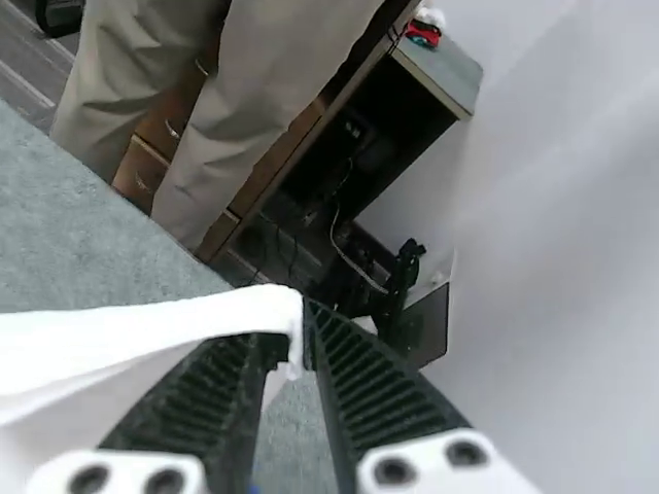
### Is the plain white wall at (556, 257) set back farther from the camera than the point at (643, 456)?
yes

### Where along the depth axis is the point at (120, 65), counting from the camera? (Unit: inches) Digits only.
24.4

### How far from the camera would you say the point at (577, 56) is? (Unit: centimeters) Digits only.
113.9

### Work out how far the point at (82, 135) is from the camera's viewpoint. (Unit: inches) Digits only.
27.7

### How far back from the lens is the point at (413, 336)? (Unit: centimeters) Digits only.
127.4

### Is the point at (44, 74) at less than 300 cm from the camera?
yes

